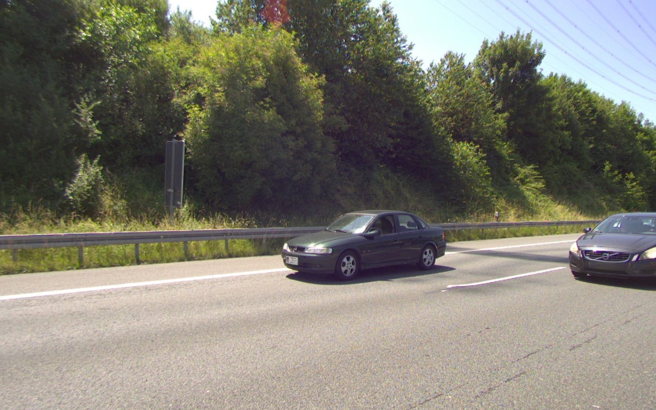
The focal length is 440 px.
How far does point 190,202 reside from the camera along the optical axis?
1700cm

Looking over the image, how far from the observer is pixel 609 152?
5593cm

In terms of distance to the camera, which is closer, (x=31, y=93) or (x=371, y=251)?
(x=371, y=251)

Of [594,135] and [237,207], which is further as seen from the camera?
[594,135]

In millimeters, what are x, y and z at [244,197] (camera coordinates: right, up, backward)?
(-3318, 282, -17521)

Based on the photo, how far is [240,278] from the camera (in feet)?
30.0

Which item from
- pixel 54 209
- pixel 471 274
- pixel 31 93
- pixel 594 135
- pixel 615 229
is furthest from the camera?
pixel 594 135

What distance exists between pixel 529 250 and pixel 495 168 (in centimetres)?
2126

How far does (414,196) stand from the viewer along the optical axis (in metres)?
26.6

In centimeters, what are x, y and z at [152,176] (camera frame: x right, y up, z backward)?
(-697, 108, -1756)

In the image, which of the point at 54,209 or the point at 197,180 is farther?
the point at 197,180

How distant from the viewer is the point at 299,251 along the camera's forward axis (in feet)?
30.5

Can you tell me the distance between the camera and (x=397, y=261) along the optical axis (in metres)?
9.99

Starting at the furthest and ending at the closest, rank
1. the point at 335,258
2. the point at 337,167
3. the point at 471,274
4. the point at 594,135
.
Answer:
the point at 594,135, the point at 337,167, the point at 471,274, the point at 335,258

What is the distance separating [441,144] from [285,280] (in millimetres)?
22595

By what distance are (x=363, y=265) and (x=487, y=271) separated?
126 inches

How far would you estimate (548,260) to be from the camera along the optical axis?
12899mm

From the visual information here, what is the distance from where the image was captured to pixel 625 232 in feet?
31.1

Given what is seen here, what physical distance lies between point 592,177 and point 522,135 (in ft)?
42.6

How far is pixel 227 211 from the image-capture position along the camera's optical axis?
58.4ft

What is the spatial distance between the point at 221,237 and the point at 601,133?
60.1m

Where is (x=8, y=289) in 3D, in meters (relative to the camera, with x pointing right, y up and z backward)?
(-5.58, -1.43, -7.66)

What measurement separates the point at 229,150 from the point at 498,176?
1023 inches
